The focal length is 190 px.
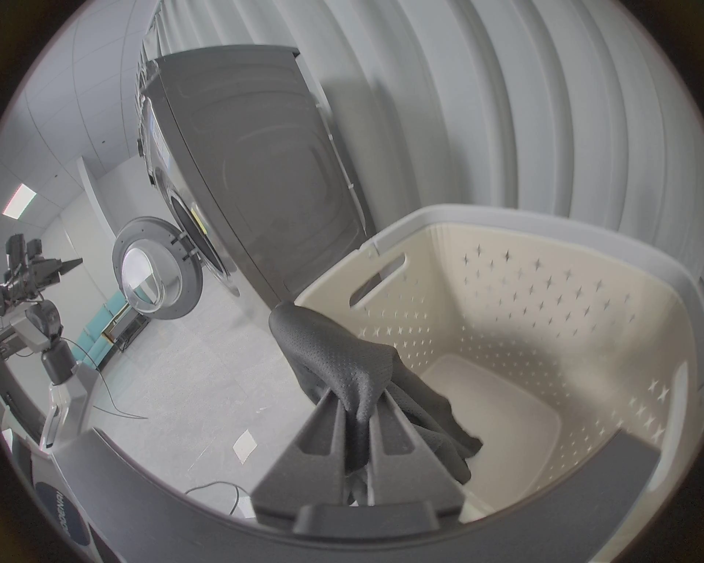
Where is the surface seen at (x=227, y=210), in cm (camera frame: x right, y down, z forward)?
(-22.6, -12.8, 29.5)

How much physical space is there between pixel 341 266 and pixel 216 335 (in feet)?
3.487

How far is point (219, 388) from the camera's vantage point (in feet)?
1.934

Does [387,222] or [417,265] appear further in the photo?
[387,222]

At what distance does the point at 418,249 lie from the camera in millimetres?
276

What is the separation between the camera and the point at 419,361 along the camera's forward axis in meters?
0.376

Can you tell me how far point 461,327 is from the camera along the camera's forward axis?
343 mm

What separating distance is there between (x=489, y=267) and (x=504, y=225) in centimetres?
6.6

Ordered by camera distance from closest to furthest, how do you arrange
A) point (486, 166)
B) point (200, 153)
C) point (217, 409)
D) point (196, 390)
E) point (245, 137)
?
point (200, 153) → point (245, 137) → point (486, 166) → point (217, 409) → point (196, 390)

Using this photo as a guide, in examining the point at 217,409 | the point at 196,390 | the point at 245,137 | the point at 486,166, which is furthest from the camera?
the point at 196,390

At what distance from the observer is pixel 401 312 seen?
300 millimetres

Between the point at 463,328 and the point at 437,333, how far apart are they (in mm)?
53

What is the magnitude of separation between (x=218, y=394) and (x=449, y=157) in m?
1.178

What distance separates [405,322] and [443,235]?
0.502 ft

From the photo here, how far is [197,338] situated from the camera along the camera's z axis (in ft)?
3.158

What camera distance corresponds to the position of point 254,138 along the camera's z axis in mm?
305

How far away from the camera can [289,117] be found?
0.353 m

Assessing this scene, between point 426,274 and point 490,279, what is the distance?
9.9 cm

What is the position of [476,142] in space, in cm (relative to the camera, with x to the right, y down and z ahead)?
(35.0, -39.3, 40.8)

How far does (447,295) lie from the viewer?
31.9 centimetres

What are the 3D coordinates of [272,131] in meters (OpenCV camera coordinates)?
(-0.176, -0.327, 0.330)

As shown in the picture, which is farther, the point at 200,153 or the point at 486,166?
the point at 486,166

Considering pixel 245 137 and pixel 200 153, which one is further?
pixel 245 137
